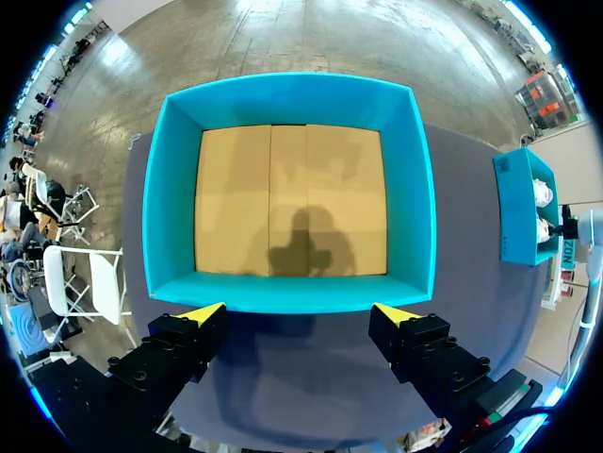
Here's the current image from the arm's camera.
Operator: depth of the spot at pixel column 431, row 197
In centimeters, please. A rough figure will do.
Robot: 20 cm
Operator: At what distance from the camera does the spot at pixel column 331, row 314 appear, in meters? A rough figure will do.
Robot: 0.34 m
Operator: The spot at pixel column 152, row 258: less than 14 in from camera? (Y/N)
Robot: Y
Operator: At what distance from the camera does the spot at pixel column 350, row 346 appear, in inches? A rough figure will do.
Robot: 14 in
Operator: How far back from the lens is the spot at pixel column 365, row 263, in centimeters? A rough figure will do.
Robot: 34 cm
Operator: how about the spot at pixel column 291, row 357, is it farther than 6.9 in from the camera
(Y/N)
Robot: Y
